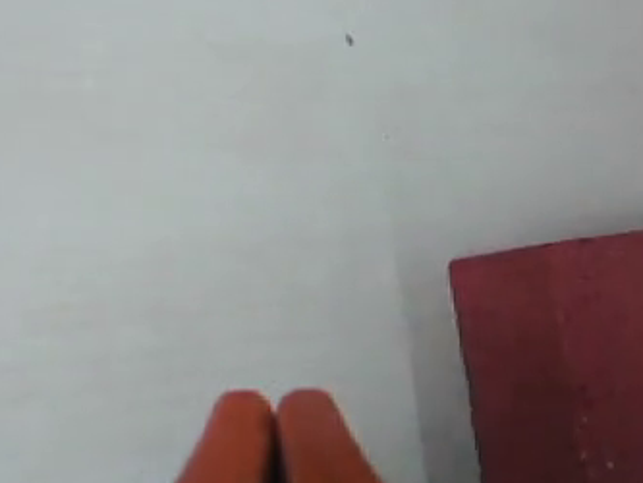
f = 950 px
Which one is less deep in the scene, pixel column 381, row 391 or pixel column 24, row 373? Pixel column 24, row 373
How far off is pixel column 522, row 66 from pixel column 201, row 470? About 9.2 inches
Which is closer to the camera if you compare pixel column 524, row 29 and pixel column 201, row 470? Pixel column 201, row 470
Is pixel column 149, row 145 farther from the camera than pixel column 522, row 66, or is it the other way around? Pixel column 522, row 66
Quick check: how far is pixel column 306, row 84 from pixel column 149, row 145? About 2.0 inches
